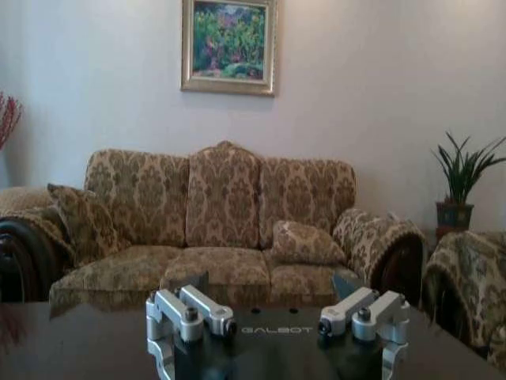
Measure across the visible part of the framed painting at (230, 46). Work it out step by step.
True span: about 79.3 cm
Opposite edges: (181, 45), (275, 48)
Span in the image = sqrt((275 - 181)^2 + (48 - 45)^2) = 94 px
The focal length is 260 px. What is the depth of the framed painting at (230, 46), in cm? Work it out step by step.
Distance from the camera = focal length * true span / span in the image = 260 * 79.3 / 94 = 219.3 cm
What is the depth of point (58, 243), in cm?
134.7
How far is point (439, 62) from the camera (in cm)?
231.7
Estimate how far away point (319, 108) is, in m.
2.274
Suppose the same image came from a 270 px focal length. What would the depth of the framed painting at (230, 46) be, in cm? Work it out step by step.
Distance from the camera = focal length * true span / span in the image = 270 * 79.3 / 94 = 227.8 cm
